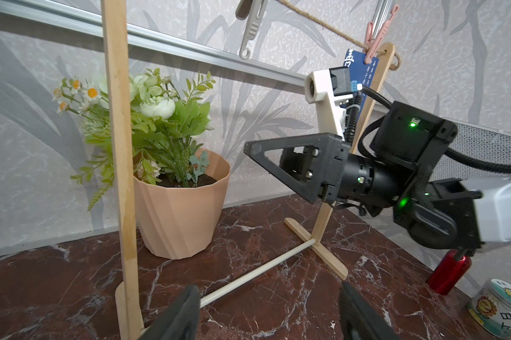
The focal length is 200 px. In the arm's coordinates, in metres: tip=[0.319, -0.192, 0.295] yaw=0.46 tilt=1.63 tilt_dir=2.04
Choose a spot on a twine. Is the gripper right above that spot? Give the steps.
Twine: at (380, 53)
Going straight down, the gripper lands: below the image
Error right in the image ≈ 0.171 m
Error up in the image ≈ 0.354 m
Image right, in the arm's axes = (cos(yaw), sin(yaw)) = (cos(0.46), sin(0.46)) = (0.896, 0.444)
Image up, in the arm's axes = (-sin(yaw), cos(yaw)) = (-0.444, 0.896)
Move = error right · image right + error up · image up = 0.171 · (0.896, 0.444) + 0.354 · (-0.444, 0.896) = (-0.004, 0.393) m
Target = tip + move = (0.319, -0.192) + (-0.004, 0.393) = (0.315, 0.201) m
Length of the move = √((-0.004)² + 0.393²) = 0.393 m
Lined up (within 0.02 m)? 0.393 ≥ 0.02, so no
